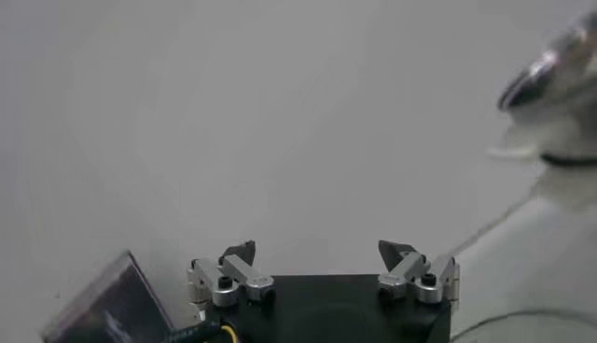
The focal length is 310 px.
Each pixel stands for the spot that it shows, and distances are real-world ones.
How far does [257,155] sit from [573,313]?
55.6cm

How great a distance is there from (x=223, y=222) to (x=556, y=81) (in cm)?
64.0

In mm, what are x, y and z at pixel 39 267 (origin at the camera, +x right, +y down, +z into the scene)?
(-707, 250, 819)

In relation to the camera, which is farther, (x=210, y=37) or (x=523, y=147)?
(x=210, y=37)

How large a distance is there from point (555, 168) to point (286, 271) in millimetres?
533

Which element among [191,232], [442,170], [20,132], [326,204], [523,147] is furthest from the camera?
[20,132]

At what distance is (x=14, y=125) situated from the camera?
779mm

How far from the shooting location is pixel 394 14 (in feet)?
1.886

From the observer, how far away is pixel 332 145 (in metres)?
0.640

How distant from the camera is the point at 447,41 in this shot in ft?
1.868

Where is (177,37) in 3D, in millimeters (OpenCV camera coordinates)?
(-275, -303, 676)

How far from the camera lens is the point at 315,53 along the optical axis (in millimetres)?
619

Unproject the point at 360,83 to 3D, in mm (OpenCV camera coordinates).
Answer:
(117, -180, 608)

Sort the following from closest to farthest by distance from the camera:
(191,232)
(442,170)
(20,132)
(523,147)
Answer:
(523,147)
(442,170)
(191,232)
(20,132)

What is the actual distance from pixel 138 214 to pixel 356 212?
20.95 inches

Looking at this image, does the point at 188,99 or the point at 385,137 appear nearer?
the point at 385,137

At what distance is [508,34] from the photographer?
0.549 m

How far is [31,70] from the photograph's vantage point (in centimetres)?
75.2

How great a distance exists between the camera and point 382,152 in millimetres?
619

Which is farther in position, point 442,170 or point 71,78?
point 71,78

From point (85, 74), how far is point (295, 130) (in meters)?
0.538

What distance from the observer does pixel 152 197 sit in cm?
74.1

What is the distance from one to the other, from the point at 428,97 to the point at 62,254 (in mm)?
977
